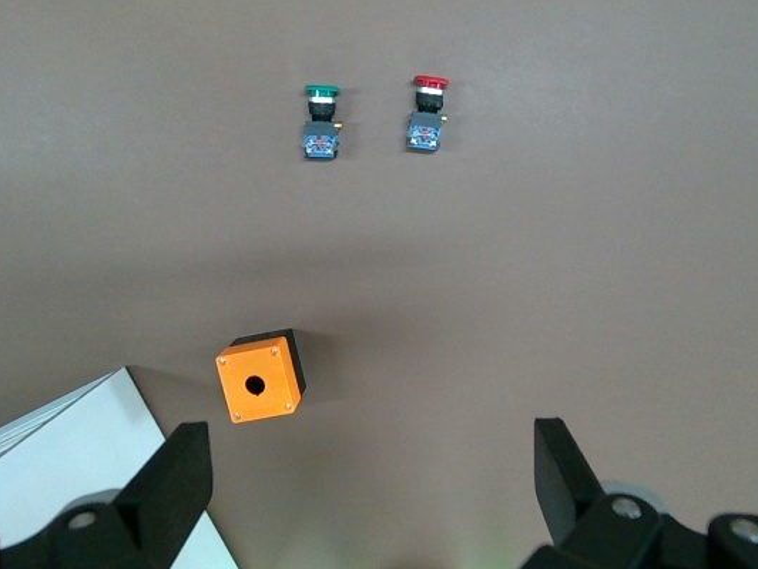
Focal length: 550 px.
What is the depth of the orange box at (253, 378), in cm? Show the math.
Real size: about 8.8 cm
Opposite edges: (223, 386), (302, 366)
Apparent size = sqrt((302 - 223)^2 + (386 - 366)^2) = 81 px
Distance from the camera = focal length * real size / apparent size = 550 * 8.8 / 81 = 59.8 cm
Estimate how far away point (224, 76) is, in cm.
61.3
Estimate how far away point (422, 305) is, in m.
0.65
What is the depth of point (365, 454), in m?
0.67
